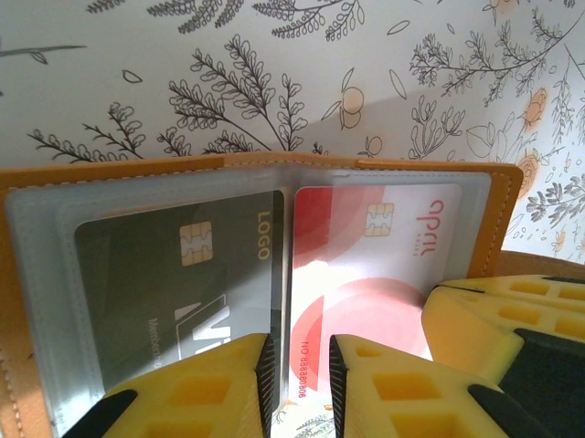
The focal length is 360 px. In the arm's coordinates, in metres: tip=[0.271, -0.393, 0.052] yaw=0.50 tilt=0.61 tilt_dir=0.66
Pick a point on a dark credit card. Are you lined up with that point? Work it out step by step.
Dark credit card: pixel (174, 274)
Spot straight below the gripper: (261, 309)
Offset right in the image ~ -0.025 m
Offset up in the image ~ 0.021 m
Image right, in the arm's axes = (cos(yaw), sin(yaw)) = (cos(0.50), sin(0.50)) = (0.878, 0.479)
Image up, in the arm's axes = (-sin(yaw), cos(yaw)) = (-0.479, 0.878)
Move = offset right * image right + offset up * image up = -0.025 * (0.878, 0.479) + 0.021 * (-0.479, 0.878) = (-0.032, 0.006) m
New position = tip + move = (0.271, -0.393) + (-0.032, 0.006) = (0.239, -0.387) m
Length of the move = sqrt((-0.032)**2 + 0.006**2) = 0.033 m
Lined up (within 0.02 m)? 0.033 >= 0.02, so no
